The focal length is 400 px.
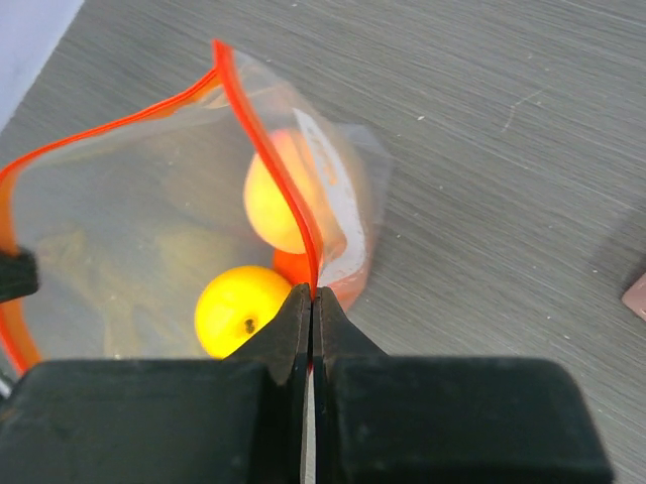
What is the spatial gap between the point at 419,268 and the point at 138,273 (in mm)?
314

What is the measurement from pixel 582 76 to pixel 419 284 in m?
0.254

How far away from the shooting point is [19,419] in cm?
3.2

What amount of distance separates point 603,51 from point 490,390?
472 mm

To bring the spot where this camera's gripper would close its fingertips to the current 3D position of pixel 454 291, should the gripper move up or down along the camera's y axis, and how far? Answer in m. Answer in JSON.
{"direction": "down", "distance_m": 0.025}

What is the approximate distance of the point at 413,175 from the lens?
15.64 inches

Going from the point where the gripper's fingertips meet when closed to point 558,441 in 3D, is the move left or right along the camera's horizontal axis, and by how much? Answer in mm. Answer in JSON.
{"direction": "right", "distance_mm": 21}

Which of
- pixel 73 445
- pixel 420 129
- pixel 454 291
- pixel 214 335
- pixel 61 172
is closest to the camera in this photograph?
pixel 73 445

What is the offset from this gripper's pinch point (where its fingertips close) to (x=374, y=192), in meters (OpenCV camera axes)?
(0.060, -0.073, 0.254)

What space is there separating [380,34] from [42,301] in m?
0.497

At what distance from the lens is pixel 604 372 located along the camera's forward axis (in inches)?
13.36

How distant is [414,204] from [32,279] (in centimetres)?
31.7

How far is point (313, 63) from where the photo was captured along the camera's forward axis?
437 millimetres

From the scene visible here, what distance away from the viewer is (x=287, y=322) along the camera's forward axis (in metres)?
0.105

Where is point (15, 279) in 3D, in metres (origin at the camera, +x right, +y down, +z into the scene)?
(-0.131, 0.014, 0.170)

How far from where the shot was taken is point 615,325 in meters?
0.342

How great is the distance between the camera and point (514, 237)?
0.369 m

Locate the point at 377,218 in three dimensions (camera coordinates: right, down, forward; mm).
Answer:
(60, -28, 399)

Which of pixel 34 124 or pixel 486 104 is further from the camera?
pixel 34 124

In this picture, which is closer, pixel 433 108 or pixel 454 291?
pixel 454 291

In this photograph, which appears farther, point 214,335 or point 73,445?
point 214,335

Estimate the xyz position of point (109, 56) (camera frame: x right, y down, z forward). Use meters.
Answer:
(-0.264, -0.241, 0.499)

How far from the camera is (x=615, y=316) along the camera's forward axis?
34.3 cm

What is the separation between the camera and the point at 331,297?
0.418 ft

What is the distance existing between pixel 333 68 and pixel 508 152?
0.203 meters

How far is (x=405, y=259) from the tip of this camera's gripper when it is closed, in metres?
0.254

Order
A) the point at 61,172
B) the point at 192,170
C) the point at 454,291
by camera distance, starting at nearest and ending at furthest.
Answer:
the point at 454,291, the point at 192,170, the point at 61,172
